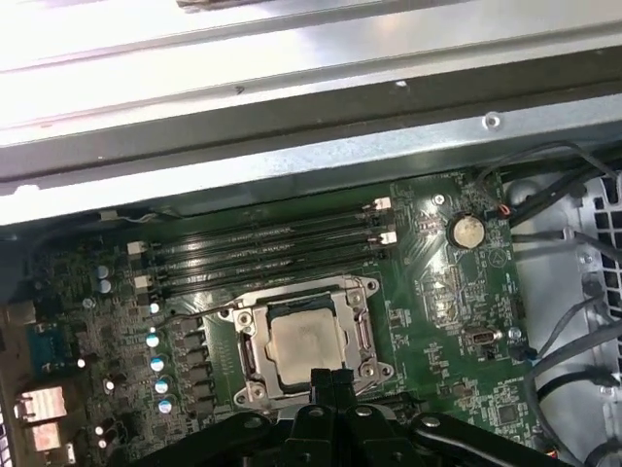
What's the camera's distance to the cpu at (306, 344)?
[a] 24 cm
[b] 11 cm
[a] 24 cm
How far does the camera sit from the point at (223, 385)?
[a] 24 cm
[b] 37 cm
[a] 24 cm
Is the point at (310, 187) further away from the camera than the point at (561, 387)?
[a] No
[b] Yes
[a] No
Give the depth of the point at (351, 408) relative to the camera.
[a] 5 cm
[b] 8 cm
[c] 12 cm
[c] 12 cm
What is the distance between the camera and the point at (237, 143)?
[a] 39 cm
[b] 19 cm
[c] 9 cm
[c] 9 cm
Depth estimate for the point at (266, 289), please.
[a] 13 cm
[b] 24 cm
[b] 24 cm
